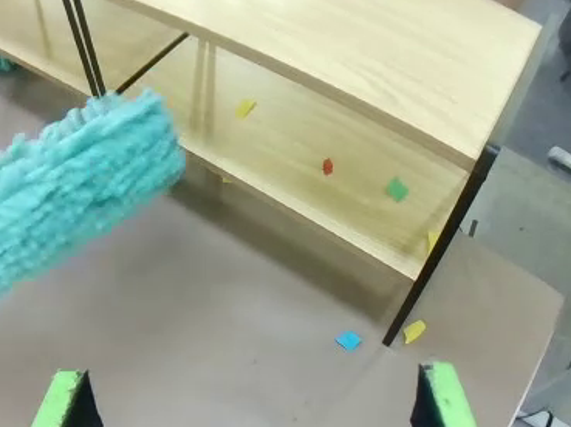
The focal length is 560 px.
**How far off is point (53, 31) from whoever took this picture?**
69.3 cm.

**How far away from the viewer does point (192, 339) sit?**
63.8 cm.

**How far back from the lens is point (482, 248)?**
72.5 cm.

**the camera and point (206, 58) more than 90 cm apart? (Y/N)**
N.

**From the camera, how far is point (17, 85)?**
85.6 cm.

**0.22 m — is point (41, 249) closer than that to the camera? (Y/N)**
N.

